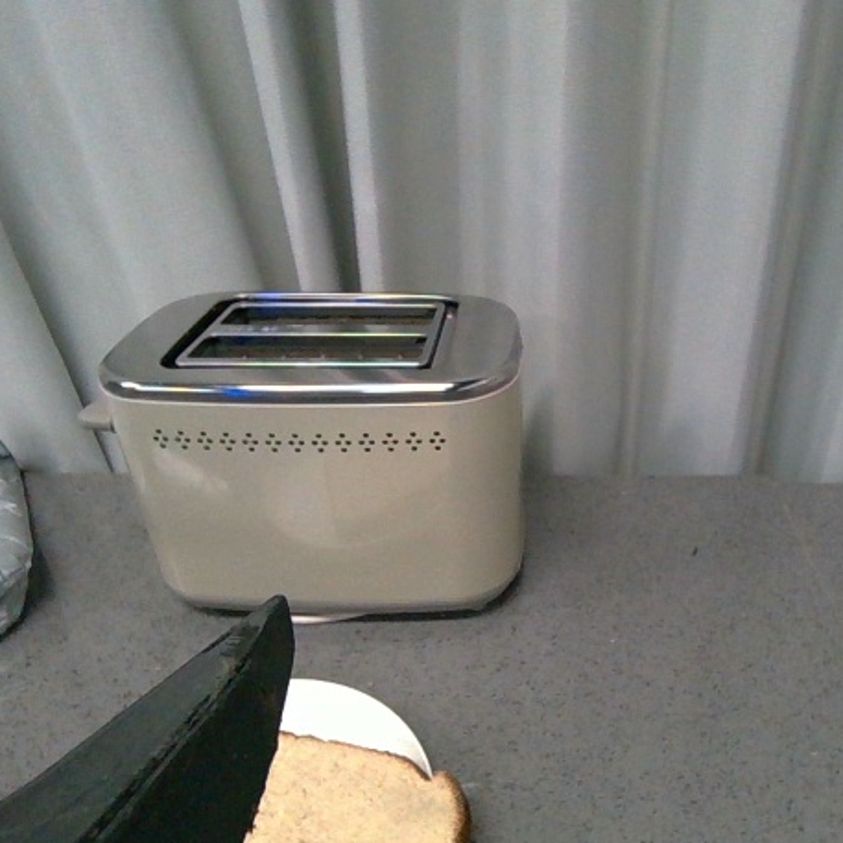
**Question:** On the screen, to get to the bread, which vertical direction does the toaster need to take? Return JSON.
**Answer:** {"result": "down"}

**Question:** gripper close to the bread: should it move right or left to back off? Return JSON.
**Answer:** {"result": "right"}

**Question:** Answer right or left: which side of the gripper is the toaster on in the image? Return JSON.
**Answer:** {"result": "left"}

